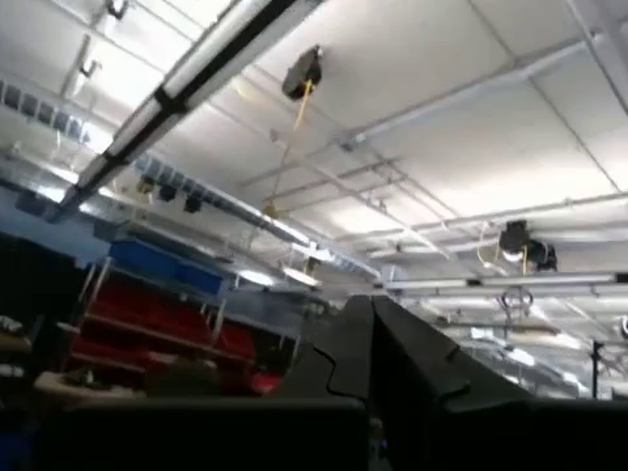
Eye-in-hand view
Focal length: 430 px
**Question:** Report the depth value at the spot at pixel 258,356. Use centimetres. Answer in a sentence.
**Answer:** The camera sees the spot at pixel 258,356 at a depth of 402.7 cm.

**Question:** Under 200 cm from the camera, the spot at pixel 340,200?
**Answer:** no

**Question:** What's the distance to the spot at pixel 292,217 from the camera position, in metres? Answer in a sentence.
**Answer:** The spot at pixel 292,217 lies at roughly 4.596 m from the camera.

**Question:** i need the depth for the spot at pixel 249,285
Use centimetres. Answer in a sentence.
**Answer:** The distance between the lens and the spot at pixel 249,285 is 491.0 cm.

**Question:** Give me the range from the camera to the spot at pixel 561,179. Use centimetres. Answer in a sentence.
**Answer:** The camera sees the spot at pixel 561,179 at a depth of 292.8 cm.

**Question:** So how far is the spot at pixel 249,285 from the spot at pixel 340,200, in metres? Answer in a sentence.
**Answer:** The segment joining the spot at pixel 249,285 and the spot at pixel 340,200 has a length of 1.645 m.

